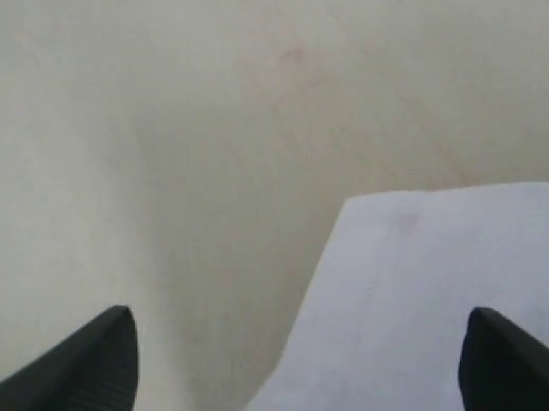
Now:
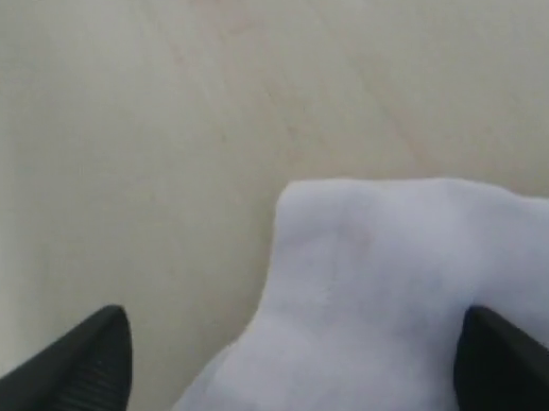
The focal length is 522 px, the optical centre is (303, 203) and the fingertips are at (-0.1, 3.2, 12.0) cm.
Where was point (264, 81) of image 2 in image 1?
[337, 120]
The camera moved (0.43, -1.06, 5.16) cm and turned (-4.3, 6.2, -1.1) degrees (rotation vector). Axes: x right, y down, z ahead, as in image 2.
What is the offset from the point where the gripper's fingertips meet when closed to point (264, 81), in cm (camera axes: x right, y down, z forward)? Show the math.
In image 1: (337, 120)
Lens distortion: small
With the camera's turn undone = (337, 120) rotated by (4.3, -6.2, 1.1) degrees = (283, 80)
Parallax in x = 283 - 264 = 19 px
Pixels from centre = 283 - 303 = -20 px
Depth = (focal length * move right - pixels from centre * move ahead) / parallax = (522 * 0.43 - (-20) * 5.16) / 19 = (224.46 - (-103.2)) / 19 = 327.66 / 19 = 17.2 cm
Right of the camera = (x - centre x) * depth / focal length = (264 - 303) * 17.2 / 522 = -1.3 cm
Down from the camera = (y - centre y) * depth / focal length = (81 - 203) * 17.2 / 522 = -4.0 cm
Offset = (right, down, depth) - fingertips = (-1.3, -4.0, 17.2) - (-0.1, 3.2, 12.0) = (-1.2, -7.2, 5.2) cm
If I closed now, would that point be between the fingertips? no
